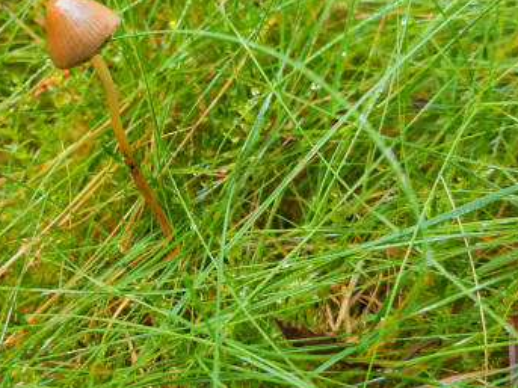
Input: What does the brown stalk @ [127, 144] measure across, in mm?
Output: 2 millimeters
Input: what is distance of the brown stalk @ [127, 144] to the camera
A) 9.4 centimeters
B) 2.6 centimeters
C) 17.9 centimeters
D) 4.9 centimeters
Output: C
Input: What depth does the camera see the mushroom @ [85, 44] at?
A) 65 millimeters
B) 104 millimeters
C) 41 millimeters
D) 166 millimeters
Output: D
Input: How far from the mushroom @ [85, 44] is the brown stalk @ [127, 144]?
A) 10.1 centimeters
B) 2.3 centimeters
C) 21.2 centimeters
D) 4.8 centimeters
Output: B
